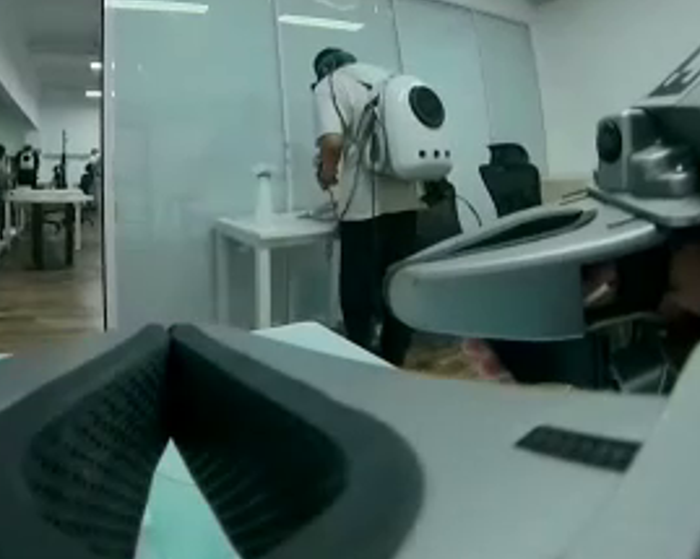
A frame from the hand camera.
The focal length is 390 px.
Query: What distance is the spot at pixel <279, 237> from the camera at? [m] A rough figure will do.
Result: Around 1.7 m.
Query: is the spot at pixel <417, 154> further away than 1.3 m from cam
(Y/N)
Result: Y.
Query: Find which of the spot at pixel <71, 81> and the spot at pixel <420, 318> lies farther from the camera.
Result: The spot at pixel <71, 81>.
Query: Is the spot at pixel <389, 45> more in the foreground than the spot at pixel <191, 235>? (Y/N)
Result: N.
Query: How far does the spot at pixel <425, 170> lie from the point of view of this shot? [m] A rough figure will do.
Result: Around 1.7 m.
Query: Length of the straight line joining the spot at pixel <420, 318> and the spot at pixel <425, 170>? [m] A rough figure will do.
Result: Around 1.6 m.
